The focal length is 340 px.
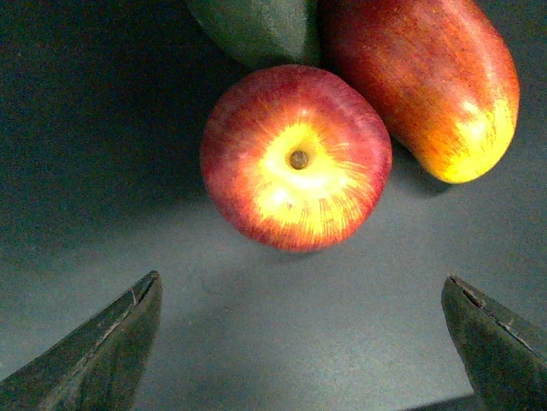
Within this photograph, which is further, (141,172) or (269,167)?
(141,172)

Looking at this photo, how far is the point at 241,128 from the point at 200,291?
0.105 meters

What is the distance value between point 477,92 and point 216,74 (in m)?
0.131

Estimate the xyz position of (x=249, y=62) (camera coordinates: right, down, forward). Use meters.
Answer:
(-0.012, -0.073, 0.169)

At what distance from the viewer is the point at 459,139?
0.147 metres

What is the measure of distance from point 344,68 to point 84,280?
179 millimetres

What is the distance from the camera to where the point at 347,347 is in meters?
0.192

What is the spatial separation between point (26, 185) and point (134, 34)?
10.6cm

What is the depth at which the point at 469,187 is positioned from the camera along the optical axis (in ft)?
0.632

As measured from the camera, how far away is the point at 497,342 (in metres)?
0.078

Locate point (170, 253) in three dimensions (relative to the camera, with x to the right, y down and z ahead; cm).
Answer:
(-5.8, 2.5, 19.2)

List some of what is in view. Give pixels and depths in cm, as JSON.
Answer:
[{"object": "red fruit", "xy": [427, 77], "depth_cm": 14.3}, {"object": "apple", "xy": [297, 157], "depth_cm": 13.1}, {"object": "green fruit", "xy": [257, 26], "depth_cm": 15.5}]

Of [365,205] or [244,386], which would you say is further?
[244,386]

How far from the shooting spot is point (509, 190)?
19.3 cm

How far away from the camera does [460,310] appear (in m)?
0.091

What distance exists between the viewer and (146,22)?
19.4 centimetres

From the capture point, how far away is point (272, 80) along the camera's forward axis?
13.4 cm
